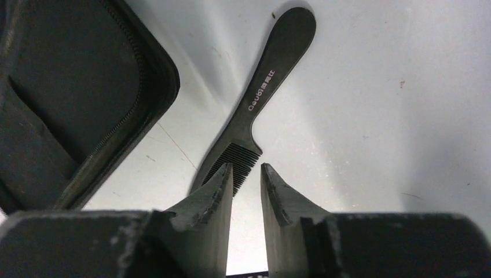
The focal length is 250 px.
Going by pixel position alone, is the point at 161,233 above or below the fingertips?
below
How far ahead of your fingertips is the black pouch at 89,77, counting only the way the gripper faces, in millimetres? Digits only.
31
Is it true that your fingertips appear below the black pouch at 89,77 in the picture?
yes
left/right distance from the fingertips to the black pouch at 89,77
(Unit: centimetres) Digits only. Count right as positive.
-8.6
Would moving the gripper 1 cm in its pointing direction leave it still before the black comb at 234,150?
yes
